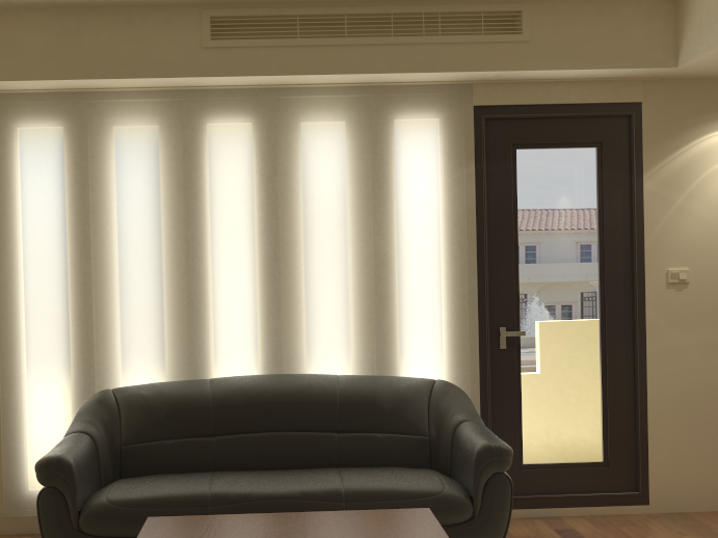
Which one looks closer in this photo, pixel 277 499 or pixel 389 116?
pixel 277 499

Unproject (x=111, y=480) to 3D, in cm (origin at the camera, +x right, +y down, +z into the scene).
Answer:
(-133, 114, 487)

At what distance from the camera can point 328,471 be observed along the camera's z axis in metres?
4.73

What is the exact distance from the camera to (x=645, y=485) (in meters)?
5.62

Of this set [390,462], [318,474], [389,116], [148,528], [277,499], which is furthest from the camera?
[389,116]

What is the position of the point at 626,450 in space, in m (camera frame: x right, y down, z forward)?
(1.61, 1.09, 5.64)

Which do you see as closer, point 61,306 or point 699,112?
point 61,306

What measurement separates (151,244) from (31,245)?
70 centimetres

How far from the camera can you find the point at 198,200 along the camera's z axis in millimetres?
5381

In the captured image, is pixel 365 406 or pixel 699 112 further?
pixel 699 112

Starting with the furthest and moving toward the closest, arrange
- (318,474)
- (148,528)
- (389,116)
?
(389,116), (318,474), (148,528)

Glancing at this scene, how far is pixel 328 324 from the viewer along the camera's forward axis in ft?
17.8

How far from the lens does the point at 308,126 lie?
544 centimetres

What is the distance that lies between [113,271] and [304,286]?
1.13 meters

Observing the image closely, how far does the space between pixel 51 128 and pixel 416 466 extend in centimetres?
285

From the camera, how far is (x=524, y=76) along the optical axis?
213 inches

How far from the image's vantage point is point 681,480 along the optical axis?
5641mm

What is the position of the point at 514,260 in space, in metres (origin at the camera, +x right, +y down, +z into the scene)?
(0.93, -0.05, 5.60)

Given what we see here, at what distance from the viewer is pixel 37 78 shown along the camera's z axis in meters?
5.03

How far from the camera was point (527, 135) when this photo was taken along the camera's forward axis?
18.4 feet

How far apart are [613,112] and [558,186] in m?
0.54

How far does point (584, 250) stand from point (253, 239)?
200 centimetres

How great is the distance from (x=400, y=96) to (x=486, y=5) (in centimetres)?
69
